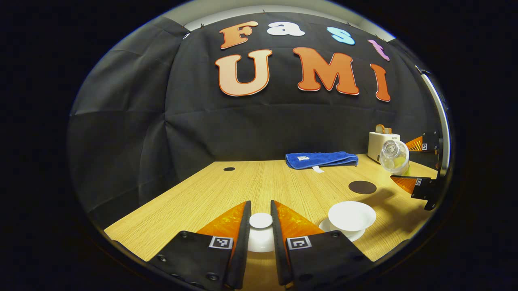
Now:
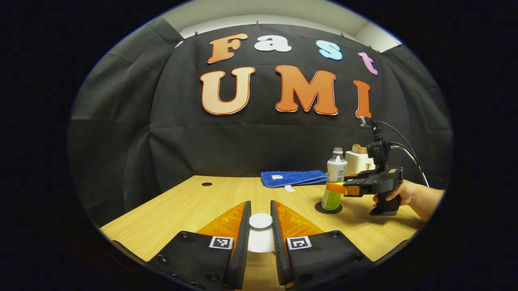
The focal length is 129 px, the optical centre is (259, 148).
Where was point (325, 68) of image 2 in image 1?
[341, 51]
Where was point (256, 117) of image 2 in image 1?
[278, 97]
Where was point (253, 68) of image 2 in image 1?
[270, 51]
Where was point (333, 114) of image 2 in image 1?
[355, 94]
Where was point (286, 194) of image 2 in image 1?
[315, 175]
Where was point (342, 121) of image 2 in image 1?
[364, 101]
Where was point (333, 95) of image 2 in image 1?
[352, 76]
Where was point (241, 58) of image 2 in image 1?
[255, 43]
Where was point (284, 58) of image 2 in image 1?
[299, 41]
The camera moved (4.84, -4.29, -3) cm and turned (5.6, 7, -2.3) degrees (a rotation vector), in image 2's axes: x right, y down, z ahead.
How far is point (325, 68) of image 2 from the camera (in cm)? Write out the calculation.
In image 1: (341, 51)
Lens distortion: too large to triangulate
Estimated depth ≈ 60.1 cm
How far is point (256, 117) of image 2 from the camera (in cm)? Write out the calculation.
In image 1: (278, 97)
Lens distortion: too large to triangulate
Estimated depth ≈ 66.9 cm
